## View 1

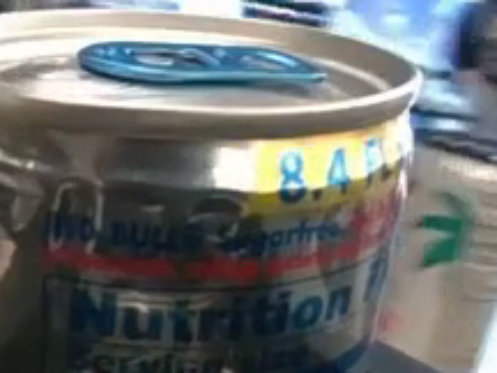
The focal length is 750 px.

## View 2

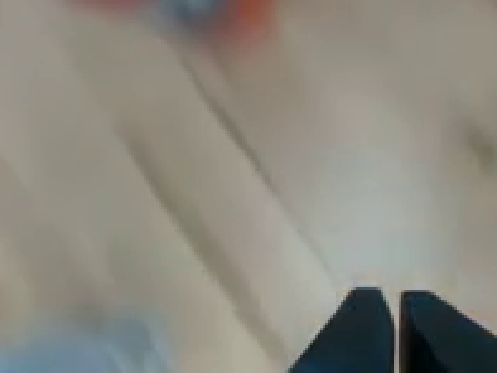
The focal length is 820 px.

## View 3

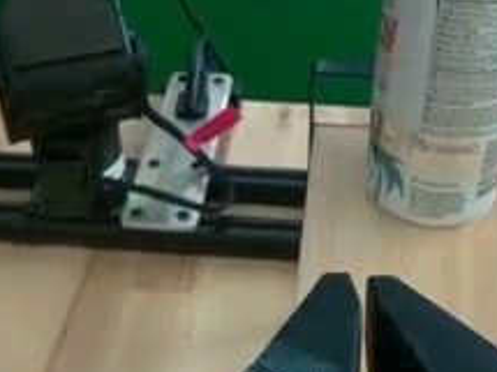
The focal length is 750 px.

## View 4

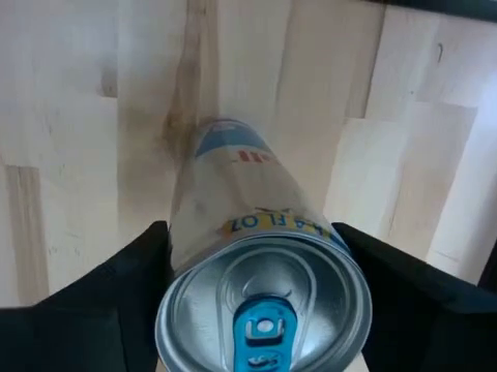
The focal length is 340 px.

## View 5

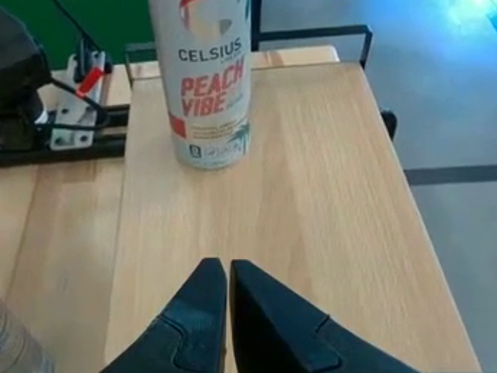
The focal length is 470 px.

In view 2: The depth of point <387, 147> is 34.1 centimetres.
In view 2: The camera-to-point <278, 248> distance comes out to 35.6 centimetres.
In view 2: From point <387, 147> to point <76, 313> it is 16.2 centimetres.
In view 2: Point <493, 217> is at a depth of 32.8 centimetres.
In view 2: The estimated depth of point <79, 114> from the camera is 38.3 centimetres.
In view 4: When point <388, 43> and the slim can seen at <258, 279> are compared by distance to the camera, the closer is the slim can seen at <258, 279>.
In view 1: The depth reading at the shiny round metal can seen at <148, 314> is 6.6 centimetres.
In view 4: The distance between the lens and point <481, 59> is 21.0 centimetres.
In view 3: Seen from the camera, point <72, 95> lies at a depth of 43.9 centimetres.
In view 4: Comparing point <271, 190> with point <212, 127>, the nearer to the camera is point <271, 190>.
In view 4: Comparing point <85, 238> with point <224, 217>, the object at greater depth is point <85, 238>.
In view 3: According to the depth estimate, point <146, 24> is 142.4 centimetres from the camera.
